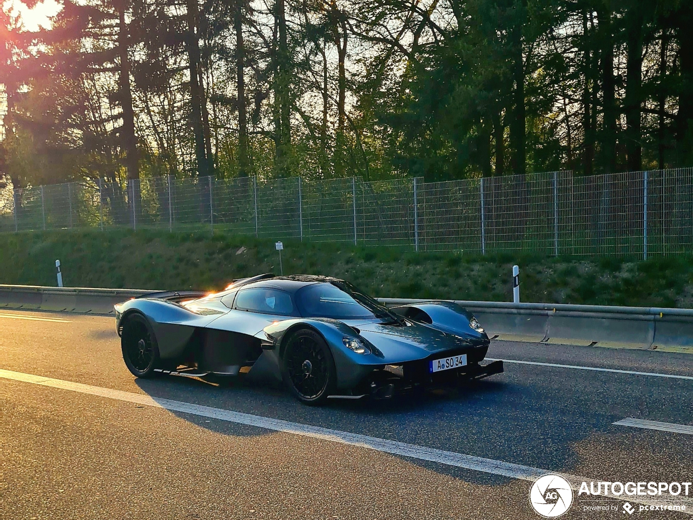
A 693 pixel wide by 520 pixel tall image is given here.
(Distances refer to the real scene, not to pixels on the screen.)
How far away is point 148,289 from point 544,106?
14.3 m

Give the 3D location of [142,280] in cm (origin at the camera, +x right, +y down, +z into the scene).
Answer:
(-733, 73, 2536)

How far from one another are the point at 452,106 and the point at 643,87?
5.50 metres

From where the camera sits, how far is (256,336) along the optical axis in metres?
7.06

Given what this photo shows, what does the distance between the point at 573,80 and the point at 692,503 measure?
22.2 m

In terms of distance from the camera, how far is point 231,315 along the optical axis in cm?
753

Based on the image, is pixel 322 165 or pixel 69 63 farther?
pixel 69 63

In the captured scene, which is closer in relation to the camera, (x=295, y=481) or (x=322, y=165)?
(x=295, y=481)

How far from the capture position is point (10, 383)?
812 centimetres

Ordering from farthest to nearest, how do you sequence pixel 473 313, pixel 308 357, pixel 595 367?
pixel 473 313
pixel 595 367
pixel 308 357

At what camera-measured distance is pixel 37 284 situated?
28.8 m

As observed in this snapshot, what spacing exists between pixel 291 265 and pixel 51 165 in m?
19.5

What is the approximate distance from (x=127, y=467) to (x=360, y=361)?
6.95 ft

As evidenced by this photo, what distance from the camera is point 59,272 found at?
24.7 meters

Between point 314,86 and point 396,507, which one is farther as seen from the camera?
point 314,86

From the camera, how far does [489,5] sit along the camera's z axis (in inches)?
786

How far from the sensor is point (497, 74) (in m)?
20.4

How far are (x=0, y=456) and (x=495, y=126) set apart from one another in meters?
19.0

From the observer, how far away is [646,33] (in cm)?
1877

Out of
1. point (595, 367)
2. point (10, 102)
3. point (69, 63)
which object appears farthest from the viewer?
point (10, 102)

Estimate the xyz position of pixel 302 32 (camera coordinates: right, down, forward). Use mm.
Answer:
(-1685, -8708, 27016)

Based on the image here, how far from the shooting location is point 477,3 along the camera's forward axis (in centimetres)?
2011

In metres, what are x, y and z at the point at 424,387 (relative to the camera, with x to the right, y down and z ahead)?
(0.70, 1.15, 6.34)
